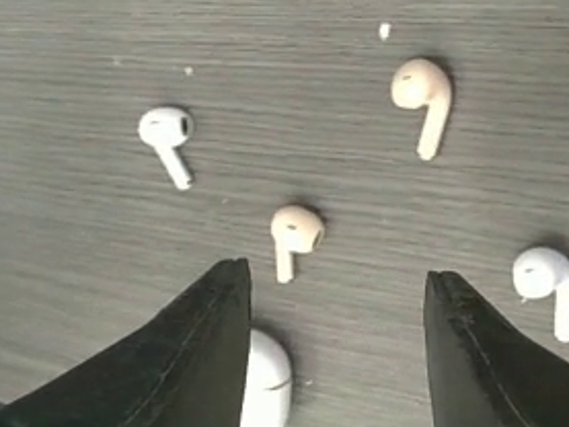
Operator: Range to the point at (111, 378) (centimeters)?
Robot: Estimated at 9.4 cm.
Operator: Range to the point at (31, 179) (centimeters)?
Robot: Estimated at 35.4 cm.
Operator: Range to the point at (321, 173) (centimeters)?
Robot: Estimated at 27.7 cm.
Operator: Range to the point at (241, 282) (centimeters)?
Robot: Estimated at 14.4 cm.
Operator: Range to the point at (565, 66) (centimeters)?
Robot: Estimated at 22.5 cm.
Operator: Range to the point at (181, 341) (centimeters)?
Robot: Estimated at 10.6 cm.
